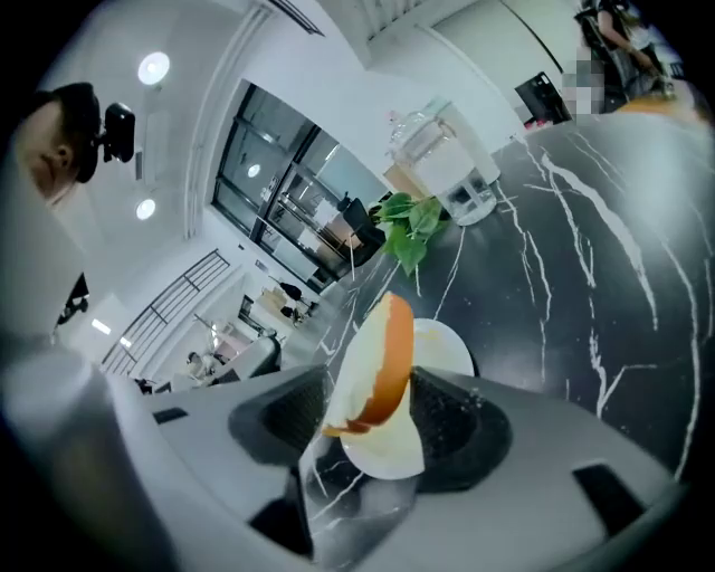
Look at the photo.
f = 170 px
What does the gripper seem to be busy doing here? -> It seems to be picking up or setting down a bread-like piece of food at a white plate.
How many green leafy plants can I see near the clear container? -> There is one green leafy plant.
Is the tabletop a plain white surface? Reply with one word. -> No
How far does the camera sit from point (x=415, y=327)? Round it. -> approximately 0.2 m
